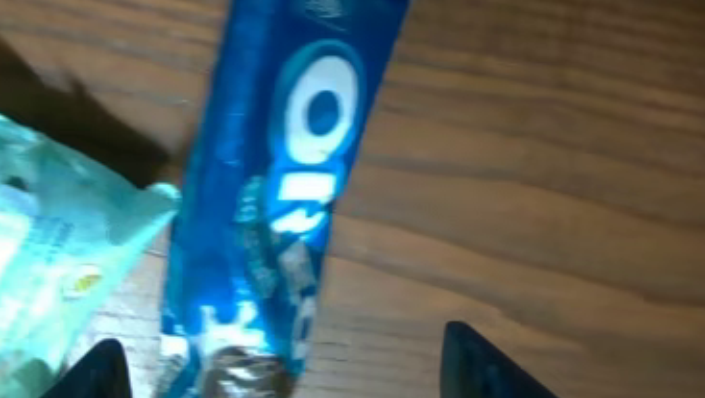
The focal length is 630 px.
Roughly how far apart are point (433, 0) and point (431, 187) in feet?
0.19

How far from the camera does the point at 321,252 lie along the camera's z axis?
0.16 metres

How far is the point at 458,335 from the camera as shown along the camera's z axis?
0.310ft

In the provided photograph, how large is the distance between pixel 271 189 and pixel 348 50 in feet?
0.12

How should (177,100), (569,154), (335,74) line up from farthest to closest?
(569,154) > (177,100) > (335,74)

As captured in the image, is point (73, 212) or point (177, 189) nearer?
point (73, 212)

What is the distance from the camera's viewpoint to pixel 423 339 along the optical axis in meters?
0.21

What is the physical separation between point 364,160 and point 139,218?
0.07 meters

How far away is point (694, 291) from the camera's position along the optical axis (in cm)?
22.1

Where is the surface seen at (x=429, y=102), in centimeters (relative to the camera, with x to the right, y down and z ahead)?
(2.3, -3.0, 19.4)

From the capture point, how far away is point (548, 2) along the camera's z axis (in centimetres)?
19.4

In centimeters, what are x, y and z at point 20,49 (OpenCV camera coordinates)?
(-9.8, -4.4, 17.0)

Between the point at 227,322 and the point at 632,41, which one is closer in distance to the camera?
the point at 227,322

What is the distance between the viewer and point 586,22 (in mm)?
197

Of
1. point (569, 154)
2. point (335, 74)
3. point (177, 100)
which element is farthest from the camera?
point (569, 154)

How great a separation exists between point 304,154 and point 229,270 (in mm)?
33

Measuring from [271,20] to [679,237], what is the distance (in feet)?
0.51

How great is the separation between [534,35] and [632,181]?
2.24 inches

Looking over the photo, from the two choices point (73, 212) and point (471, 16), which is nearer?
point (73, 212)

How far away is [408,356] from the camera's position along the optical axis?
21.1 centimetres

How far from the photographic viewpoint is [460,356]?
0.297 feet

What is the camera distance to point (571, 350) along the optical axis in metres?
0.22

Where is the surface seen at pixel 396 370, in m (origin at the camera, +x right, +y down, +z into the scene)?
(0.014, 0.056, 0.211)
